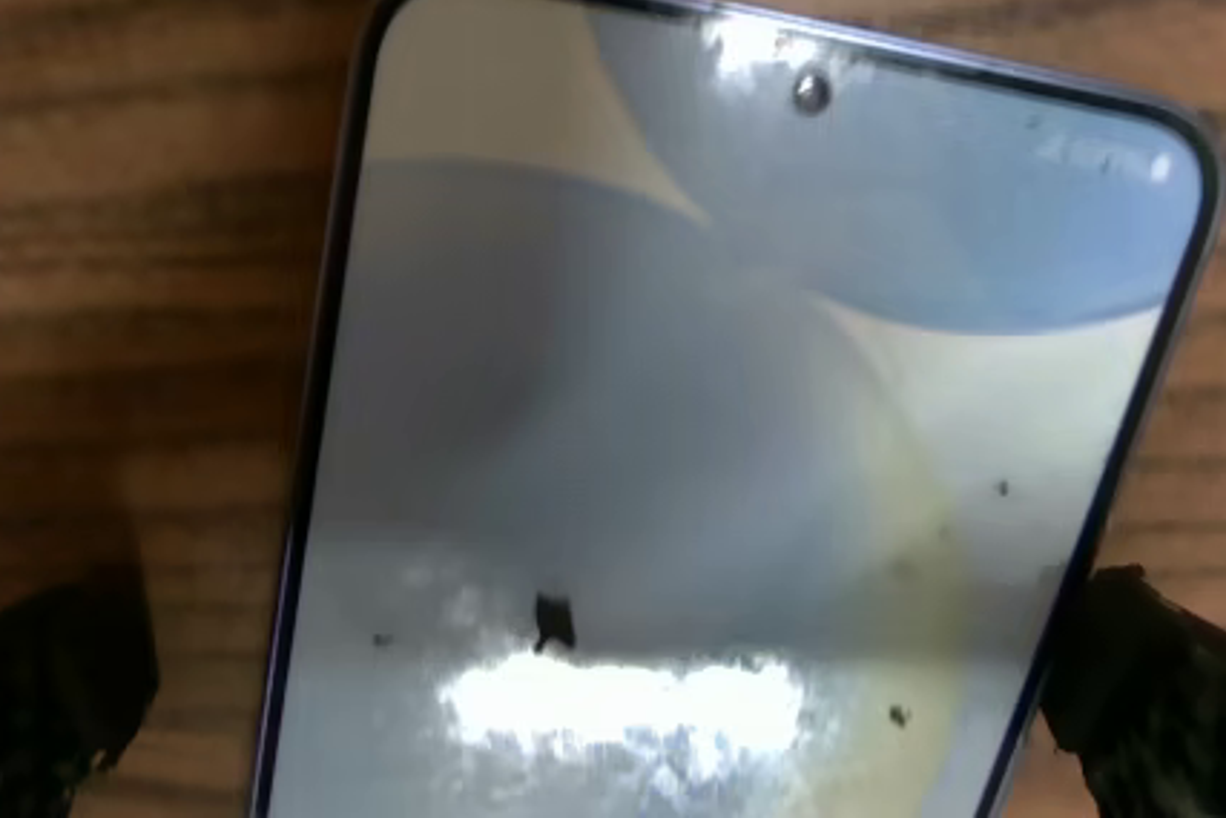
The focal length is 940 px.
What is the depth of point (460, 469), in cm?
8.9
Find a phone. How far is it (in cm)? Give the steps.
Location: (762, 259)
Edge pixels: (308, 381), (1110, 496)
Apparent span = sqrt((1110 - 308)**2 + (496 - 381)**2) = 810 px
Physical span ~ 7.9 cm
Depth = focal length * physical span / apparent span = 940 * 7.9 / 810 = 9.2 cm
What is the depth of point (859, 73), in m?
0.081
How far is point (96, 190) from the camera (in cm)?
8.6
